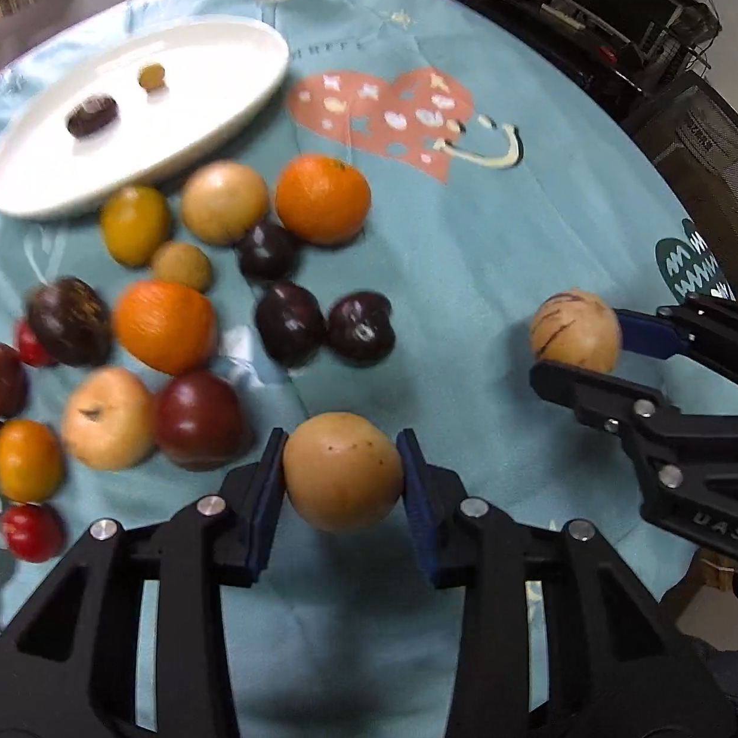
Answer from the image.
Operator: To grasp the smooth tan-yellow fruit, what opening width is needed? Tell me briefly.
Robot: roughly 33 mm
